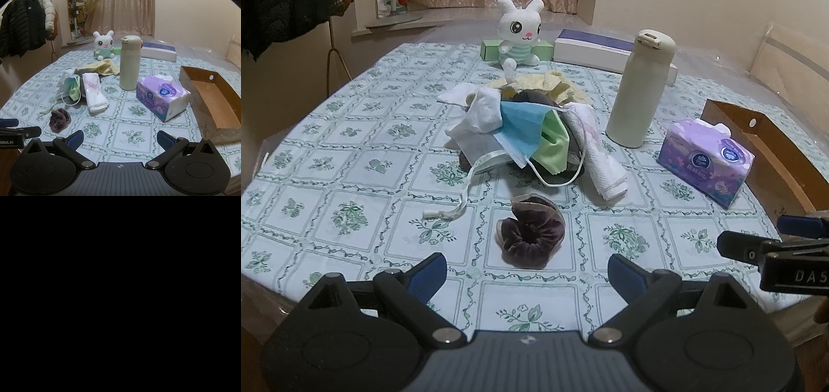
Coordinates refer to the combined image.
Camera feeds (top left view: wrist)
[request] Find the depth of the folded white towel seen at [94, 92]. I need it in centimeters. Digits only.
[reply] 30.7
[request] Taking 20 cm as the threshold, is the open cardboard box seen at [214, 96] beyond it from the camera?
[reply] Yes
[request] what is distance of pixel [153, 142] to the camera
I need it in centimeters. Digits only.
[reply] 23.0
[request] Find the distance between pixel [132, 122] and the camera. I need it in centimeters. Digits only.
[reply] 27.7
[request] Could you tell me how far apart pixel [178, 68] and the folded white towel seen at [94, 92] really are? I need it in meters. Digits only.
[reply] 0.469
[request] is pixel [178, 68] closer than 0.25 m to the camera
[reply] No
